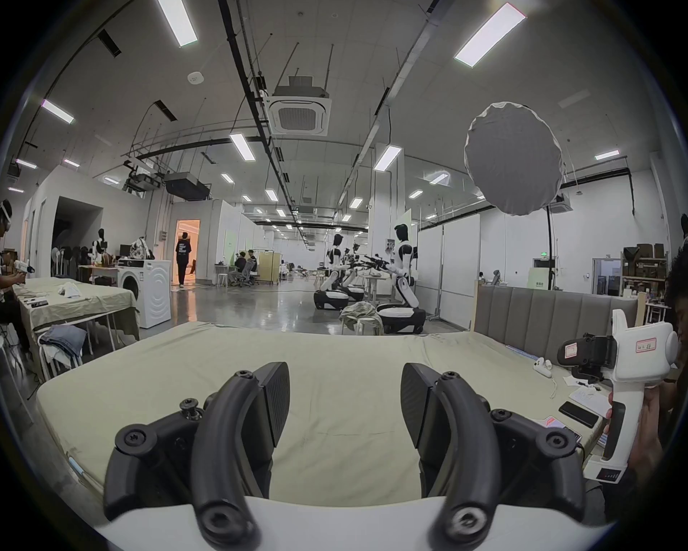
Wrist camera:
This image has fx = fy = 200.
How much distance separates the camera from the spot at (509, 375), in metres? The depth is 0.588 metres.
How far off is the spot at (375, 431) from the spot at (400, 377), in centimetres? Best guess: 31.6 centimetres.
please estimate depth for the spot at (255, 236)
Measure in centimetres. About 782.7 centimetres.
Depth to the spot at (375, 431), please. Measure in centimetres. 39.5 centimetres, roughly.
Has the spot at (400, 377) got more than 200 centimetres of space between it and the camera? No.
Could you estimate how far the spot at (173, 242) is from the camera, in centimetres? That's 584.7 centimetres.
